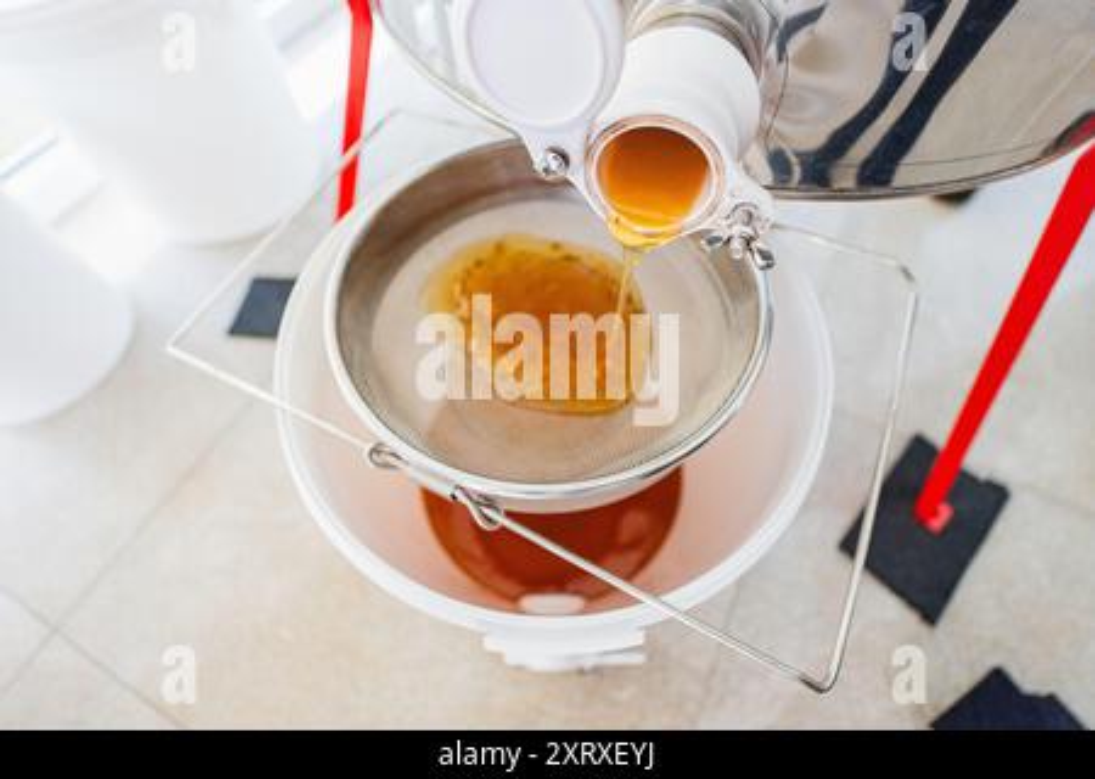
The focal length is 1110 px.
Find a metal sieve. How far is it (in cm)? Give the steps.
Location: (497, 424)
Endpoints: (327, 298), (745, 390)
Size in pixels = sqrt((745 - 327)^2 + (390 - 298)^2) = 428 px
Physical size: about 23.0 cm
Distance from the camera = focal length * physical size / size in pixels = 1110 * 23.0 / 428 = 59.6 cm
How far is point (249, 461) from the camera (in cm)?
77.9
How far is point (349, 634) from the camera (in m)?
0.713
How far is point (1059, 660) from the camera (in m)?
0.687
